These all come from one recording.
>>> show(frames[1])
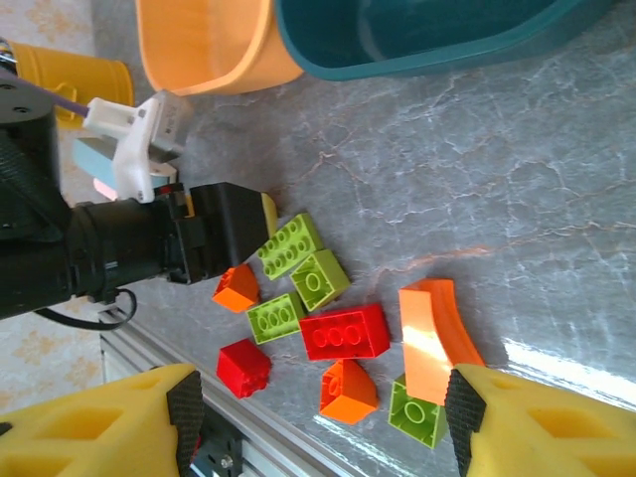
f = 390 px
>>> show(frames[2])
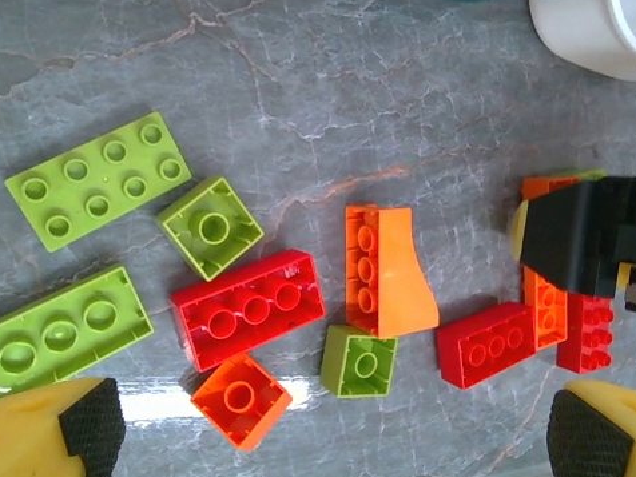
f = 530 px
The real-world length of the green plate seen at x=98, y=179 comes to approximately six centimetres.
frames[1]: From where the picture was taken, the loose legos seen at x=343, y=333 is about twenty-seven centimetres away.
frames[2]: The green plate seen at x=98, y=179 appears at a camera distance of twenty-one centimetres.
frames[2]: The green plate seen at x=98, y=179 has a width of three centimetres.
